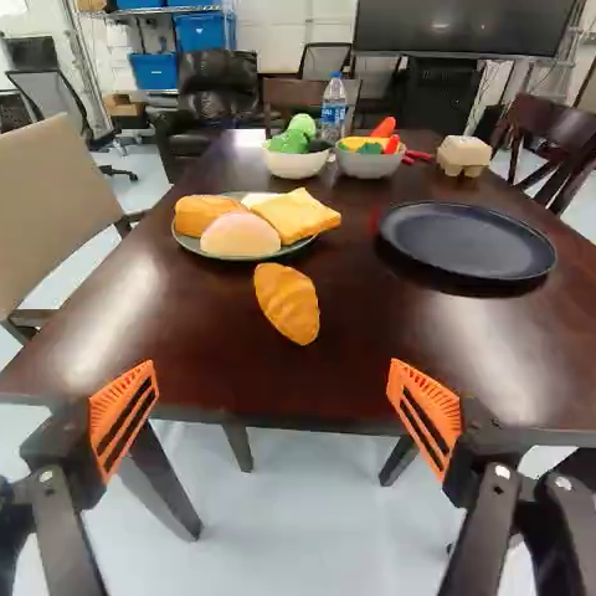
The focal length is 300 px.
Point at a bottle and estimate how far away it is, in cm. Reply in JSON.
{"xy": [334, 107], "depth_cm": 74.3}
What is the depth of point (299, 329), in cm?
30.6
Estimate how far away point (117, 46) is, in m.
2.78
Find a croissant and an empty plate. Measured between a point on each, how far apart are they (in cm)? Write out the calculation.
Croissant: at (287, 303), depth ≈ 31.8 cm
Empty plate: at (468, 240), depth ≈ 48.8 cm
Offset across the image ≈ 32.9 cm
Depth offset = 48.8 - 31.8 = 17.0 cm
Straight-line distance = √(offset across the image² + depth offset²) = √(32.9² + 17.0²) = 37.0 cm
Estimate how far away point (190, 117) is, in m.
2.61
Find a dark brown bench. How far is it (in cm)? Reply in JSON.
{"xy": [397, 348], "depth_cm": 31.5}
